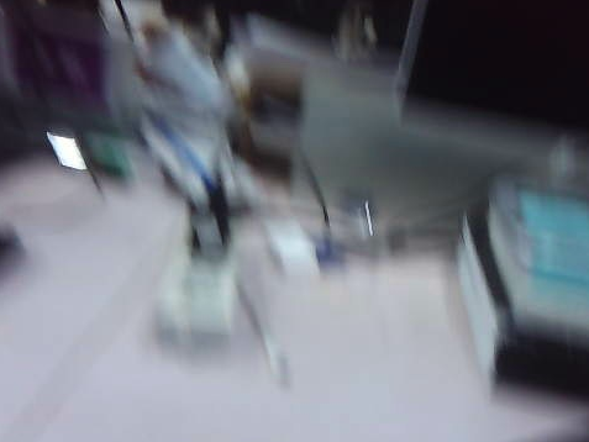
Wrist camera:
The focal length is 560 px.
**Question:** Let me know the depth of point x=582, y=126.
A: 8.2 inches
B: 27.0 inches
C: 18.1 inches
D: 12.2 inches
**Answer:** C

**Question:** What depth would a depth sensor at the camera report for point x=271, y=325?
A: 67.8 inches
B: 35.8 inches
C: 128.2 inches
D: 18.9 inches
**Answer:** D

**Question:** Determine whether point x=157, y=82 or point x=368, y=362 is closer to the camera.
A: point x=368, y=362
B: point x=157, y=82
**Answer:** A

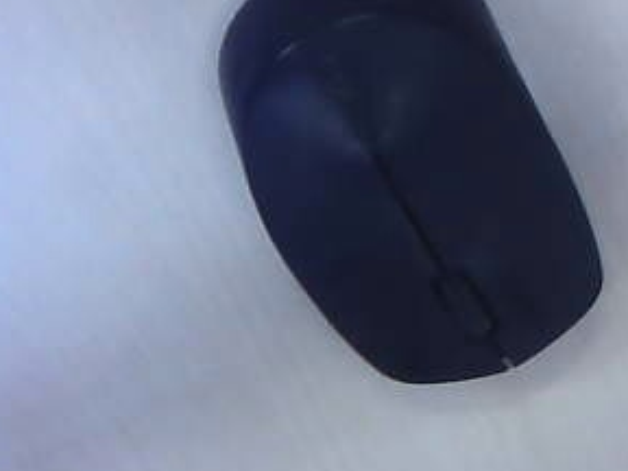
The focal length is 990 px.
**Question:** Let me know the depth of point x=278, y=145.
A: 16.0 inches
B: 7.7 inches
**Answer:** B

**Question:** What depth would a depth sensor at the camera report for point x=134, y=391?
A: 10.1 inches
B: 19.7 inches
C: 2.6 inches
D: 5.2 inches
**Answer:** A

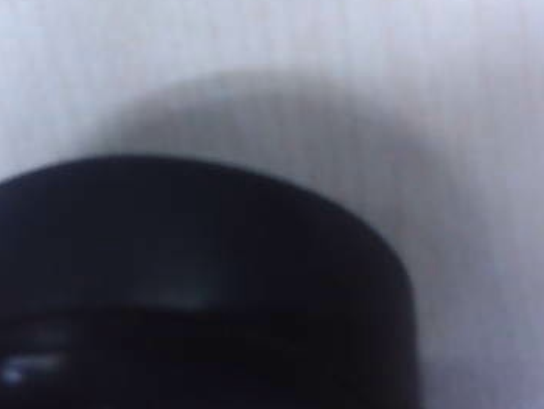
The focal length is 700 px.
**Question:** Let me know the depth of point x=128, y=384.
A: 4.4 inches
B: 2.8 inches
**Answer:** B

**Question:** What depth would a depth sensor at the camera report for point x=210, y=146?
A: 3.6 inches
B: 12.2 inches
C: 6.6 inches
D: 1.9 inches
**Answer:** A

